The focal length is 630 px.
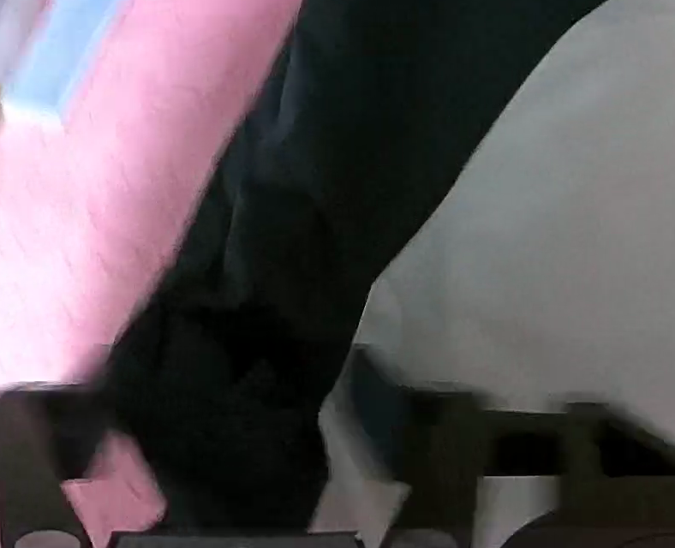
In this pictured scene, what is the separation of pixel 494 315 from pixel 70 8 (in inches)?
22.53

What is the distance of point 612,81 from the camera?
24.9 centimetres

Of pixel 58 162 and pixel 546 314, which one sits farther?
pixel 58 162

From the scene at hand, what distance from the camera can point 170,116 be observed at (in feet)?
1.414

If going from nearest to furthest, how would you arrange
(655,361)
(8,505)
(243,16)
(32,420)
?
(8,505)
(32,420)
(655,361)
(243,16)

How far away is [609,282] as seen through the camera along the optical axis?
233 millimetres

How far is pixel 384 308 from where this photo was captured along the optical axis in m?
0.287

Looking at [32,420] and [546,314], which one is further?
[546,314]

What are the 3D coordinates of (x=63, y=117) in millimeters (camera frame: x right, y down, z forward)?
(-245, -139, 540)

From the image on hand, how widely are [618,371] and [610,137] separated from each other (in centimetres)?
9.3

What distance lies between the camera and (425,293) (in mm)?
278

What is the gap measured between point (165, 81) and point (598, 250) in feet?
1.095

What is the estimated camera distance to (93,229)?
45.3cm

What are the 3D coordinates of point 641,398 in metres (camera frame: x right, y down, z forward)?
(0.110, 0.046, 0.215)

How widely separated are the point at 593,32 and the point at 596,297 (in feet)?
0.378

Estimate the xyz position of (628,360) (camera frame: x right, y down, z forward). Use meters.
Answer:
(0.107, 0.033, 0.221)

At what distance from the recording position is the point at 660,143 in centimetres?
23.2

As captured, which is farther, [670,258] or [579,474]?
[670,258]

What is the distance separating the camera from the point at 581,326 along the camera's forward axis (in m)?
0.236

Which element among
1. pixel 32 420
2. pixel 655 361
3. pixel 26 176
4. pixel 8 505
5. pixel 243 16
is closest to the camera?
pixel 8 505

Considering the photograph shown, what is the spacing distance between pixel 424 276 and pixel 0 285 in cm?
42.2

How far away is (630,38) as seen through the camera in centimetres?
24.6

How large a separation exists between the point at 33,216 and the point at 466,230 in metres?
0.404
